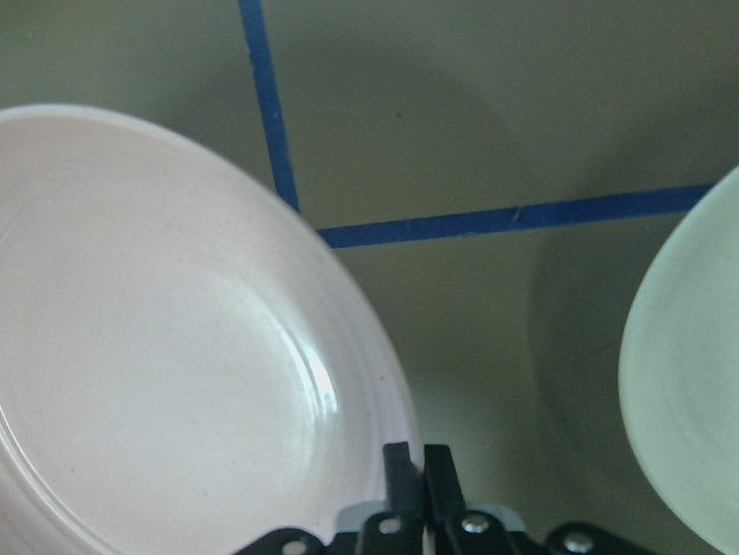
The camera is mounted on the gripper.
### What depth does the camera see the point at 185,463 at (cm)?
19.4 cm

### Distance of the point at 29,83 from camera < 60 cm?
yes

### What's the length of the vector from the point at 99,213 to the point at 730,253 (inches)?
8.9 in

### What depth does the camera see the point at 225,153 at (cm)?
26.1 cm

